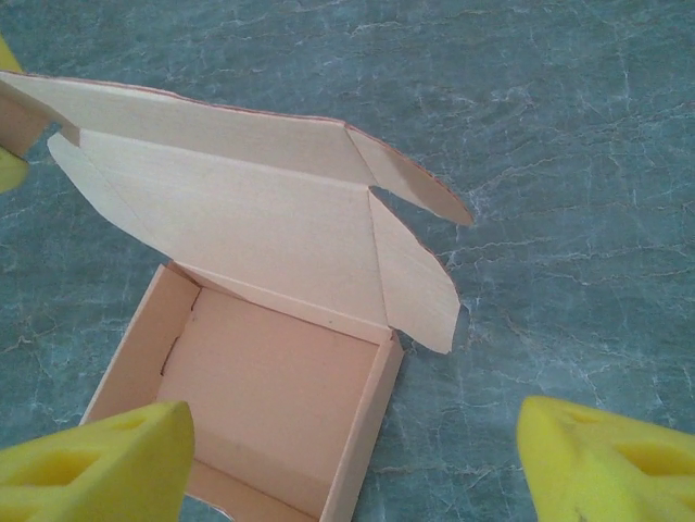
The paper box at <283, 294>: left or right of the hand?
left
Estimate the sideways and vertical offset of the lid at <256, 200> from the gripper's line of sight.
3.6 centimetres left, 2.2 centimetres up
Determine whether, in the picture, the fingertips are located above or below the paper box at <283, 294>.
below
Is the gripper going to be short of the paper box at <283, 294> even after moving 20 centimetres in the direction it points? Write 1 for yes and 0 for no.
0
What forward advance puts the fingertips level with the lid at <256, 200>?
8.3 centimetres
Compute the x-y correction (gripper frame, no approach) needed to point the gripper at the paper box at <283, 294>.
3.8 centimetres left, 4.7 centimetres down
